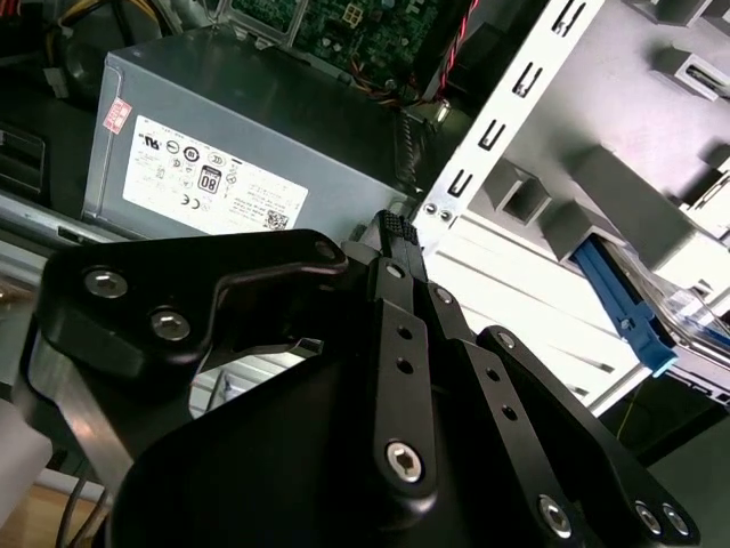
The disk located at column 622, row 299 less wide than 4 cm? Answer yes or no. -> Yes
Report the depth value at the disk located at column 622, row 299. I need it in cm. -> 28.4
